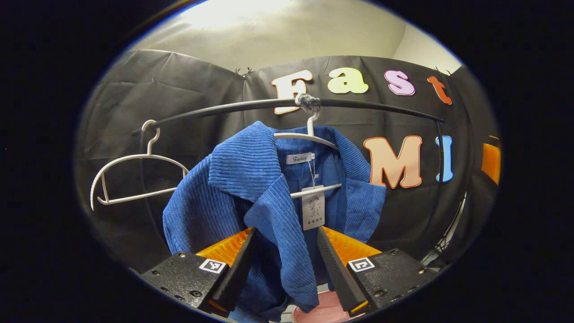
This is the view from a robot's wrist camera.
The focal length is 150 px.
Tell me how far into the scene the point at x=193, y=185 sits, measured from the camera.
0.10 m
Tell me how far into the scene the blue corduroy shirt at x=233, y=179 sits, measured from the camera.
0.11 m
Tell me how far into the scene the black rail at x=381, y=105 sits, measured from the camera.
0.23 m
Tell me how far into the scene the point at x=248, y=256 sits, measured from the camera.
0.09 m
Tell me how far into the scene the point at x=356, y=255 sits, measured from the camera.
0.07 m
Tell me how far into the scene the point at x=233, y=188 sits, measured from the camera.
0.11 m
